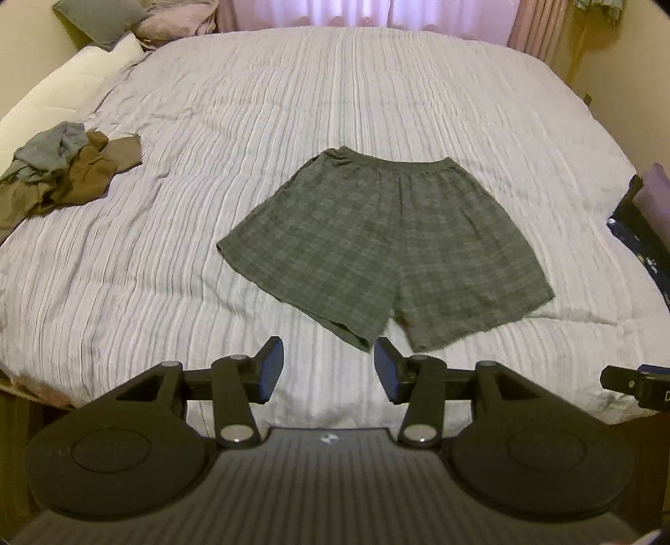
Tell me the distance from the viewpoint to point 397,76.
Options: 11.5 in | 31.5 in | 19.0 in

31.5 in

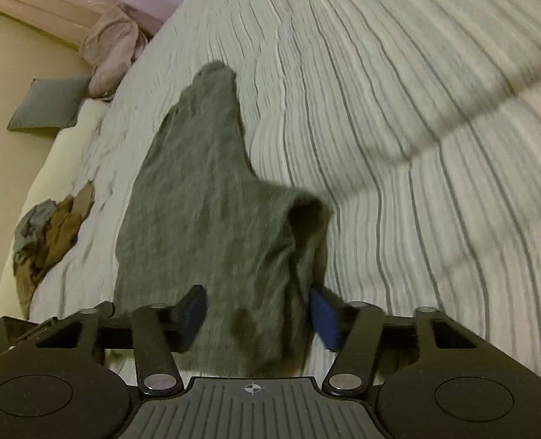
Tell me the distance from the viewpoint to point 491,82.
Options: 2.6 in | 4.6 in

4.6 in

